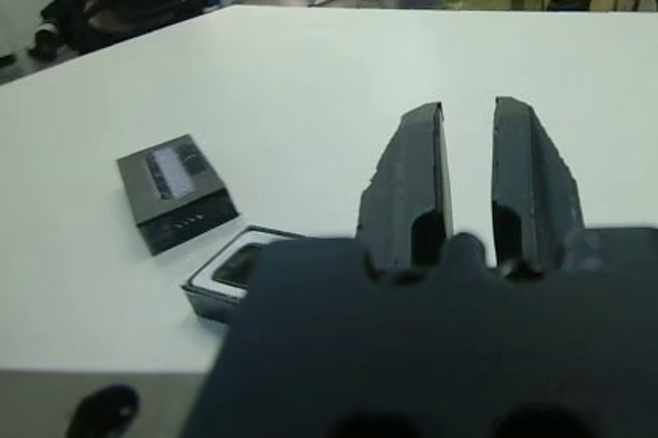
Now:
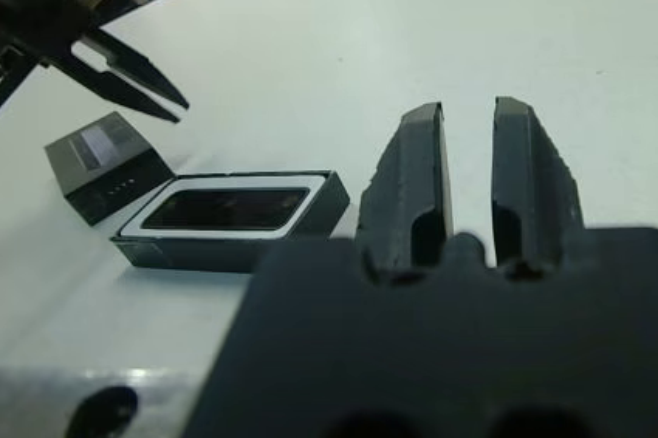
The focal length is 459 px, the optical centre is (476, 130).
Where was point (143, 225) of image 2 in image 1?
[213, 276]
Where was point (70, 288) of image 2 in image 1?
[130, 324]
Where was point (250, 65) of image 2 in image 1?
[315, 103]
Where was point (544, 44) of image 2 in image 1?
[610, 145]
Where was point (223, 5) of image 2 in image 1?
[291, 27]
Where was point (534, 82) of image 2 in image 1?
[600, 189]
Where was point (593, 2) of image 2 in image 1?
out of view
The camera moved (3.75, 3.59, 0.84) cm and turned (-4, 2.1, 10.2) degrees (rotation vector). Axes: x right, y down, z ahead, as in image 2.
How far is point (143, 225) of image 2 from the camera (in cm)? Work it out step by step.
Match in image 1: (213, 276)
Lens distortion: small
With the camera's turn undone = (213, 276) rotated by (4, -2.1, -10.2) degrees = (224, 289)
Disparity in x = 224 − 143 = 81 px
Pixels from centre = 224 − 476 = -252 px
Depth = (focal length × move right − pixels from centre × move ahead) / disparity = (459 × 3.75 − (-252) × 0.84) / 81 = (1721.25 − (-211.68)) / 81 = 1932.93 / 81 = 23.9 cm
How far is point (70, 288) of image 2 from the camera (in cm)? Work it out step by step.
Match in image 1: (130, 324)
Lens distortion: small
With the camera's turn undone = (130, 324) rotated by (4, -2.1, -10.2) degrees = (152, 351)
Disparity in x = 152 − 70 = 82 px
Pixels from centre = 152 − 476 = -324 px
Depth = (focal length × move right − pixels from centre × move ahead) / disparity = (459 × 3.75 − (-324) × 0.84) / 82 = (1721.25 − (-272.16)) / 82 = 1993.41 / 82 = 24.3 cm
